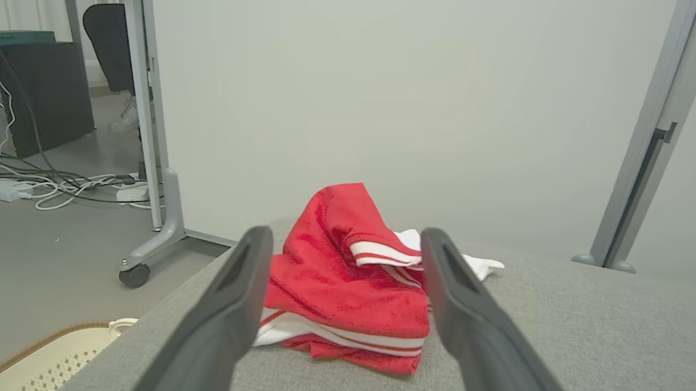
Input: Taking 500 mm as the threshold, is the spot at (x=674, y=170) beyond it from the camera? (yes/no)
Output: yes
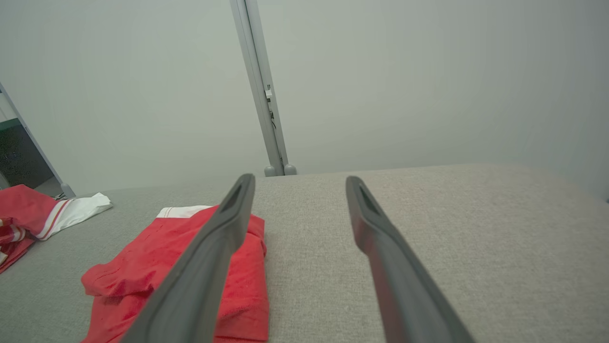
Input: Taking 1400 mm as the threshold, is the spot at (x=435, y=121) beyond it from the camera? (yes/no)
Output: no
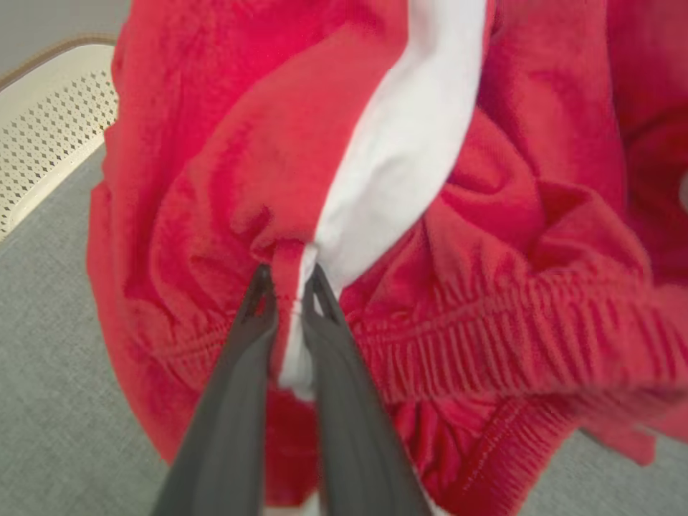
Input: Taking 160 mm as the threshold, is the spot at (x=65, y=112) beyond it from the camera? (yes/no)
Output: yes
